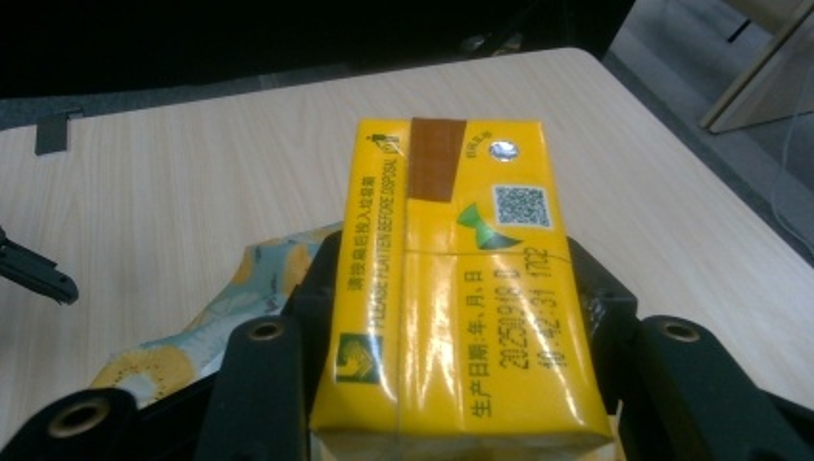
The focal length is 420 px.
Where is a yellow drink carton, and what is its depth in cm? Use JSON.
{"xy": [459, 381], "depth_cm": 6.4}
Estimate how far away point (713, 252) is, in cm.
33.5
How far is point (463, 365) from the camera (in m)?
0.07
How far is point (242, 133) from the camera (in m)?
0.36
